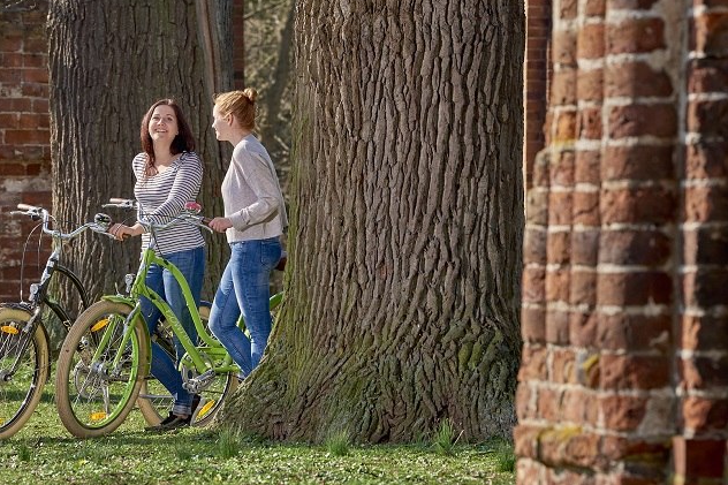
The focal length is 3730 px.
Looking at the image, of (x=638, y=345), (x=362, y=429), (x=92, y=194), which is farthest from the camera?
(x=92, y=194)

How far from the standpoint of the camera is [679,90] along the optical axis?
999cm

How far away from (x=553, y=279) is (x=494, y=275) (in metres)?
8.30

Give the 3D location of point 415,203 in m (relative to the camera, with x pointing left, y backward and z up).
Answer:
(-0.26, -18.88, 0.20)

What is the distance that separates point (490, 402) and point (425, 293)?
752mm

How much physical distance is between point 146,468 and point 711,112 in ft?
24.1

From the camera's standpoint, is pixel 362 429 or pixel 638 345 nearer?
pixel 638 345

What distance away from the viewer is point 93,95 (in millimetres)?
30132

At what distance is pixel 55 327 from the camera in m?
30.9

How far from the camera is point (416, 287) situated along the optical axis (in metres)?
18.8

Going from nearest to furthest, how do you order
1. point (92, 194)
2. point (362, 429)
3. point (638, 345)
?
point (638, 345) < point (362, 429) < point (92, 194)

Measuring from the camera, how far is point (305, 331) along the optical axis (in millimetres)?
19340

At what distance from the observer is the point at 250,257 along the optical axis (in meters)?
20.9

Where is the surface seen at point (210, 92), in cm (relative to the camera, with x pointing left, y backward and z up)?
(124, -3007, 121)

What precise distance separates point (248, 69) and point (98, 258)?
119 ft

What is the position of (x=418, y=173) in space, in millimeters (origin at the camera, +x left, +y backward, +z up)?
(-277, -18911, 350)

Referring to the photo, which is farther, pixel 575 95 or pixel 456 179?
pixel 456 179

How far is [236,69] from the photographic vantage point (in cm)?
3877

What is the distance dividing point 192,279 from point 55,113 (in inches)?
356

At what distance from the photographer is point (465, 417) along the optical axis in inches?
724

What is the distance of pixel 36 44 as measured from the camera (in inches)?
1338

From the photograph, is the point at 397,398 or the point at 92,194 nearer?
the point at 397,398

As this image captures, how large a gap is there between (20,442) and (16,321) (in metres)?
0.69
